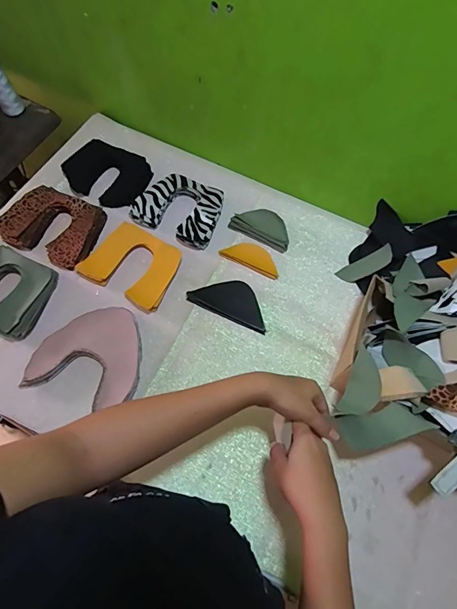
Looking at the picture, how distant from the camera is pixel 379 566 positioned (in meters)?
0.503

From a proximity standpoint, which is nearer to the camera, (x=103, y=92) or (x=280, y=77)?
(x=280, y=77)

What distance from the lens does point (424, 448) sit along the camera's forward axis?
58.1 cm

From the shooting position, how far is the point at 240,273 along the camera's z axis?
67.6 centimetres

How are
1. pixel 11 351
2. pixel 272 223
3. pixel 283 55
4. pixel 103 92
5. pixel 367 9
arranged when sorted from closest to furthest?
pixel 367 9 < pixel 283 55 < pixel 11 351 < pixel 272 223 < pixel 103 92

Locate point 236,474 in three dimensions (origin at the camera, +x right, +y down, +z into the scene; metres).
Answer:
(0.012, 0.249, 0.552)

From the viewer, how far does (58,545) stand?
1.245ft

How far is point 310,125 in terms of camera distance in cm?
62.5

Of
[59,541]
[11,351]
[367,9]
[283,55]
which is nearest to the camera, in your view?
[59,541]

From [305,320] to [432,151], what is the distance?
1.055 ft

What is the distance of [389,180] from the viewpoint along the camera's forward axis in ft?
2.103

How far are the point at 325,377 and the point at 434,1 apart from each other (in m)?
0.503

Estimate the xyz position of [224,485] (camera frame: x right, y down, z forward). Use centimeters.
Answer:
(-0.6, 26.1, 54.5)

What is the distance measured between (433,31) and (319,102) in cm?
17.5

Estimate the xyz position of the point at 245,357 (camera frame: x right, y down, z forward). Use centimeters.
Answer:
(2.7, 8.8, 62.7)

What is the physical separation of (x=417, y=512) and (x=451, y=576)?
3.30 inches

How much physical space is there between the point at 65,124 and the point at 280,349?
29.05 inches

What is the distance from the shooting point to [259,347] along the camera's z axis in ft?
2.077

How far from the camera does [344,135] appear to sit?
609 mm

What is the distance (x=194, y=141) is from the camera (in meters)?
0.796

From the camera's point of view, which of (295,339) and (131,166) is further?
(131,166)

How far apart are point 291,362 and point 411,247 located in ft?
0.985

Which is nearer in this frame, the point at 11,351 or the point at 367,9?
the point at 367,9
